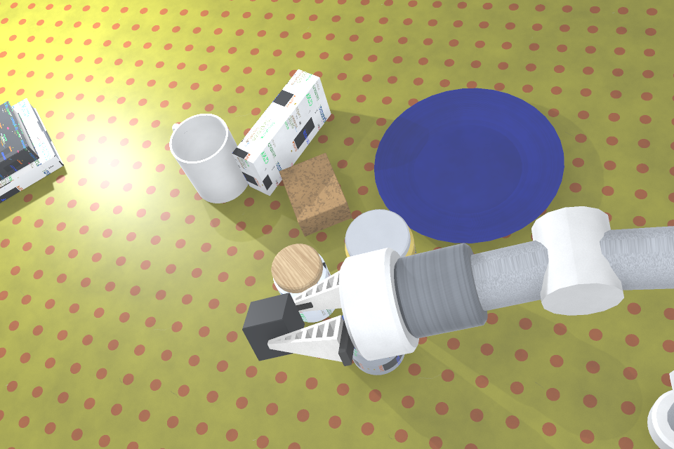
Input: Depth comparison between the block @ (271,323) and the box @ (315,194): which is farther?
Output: The box is the more distant one.
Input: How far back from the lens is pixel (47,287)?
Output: That's 42.3 inches.
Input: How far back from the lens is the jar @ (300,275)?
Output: Depth: 34.6 inches.
